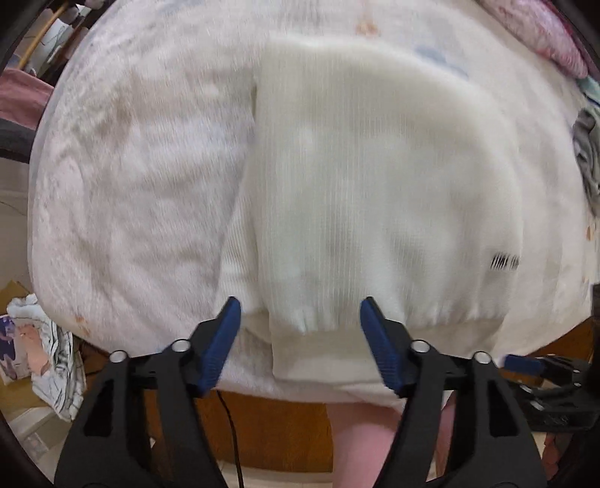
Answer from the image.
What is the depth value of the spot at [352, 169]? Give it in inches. Approximately 5.2 in.
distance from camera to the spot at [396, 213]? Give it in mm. I'd estimate 139 mm.
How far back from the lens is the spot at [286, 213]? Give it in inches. 5.5 in or so.
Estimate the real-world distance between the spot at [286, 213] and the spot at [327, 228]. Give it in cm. Estimated: 2.7 cm.
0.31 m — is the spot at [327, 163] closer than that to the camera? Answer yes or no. yes
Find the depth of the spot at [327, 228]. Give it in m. It's about 0.141 m away.
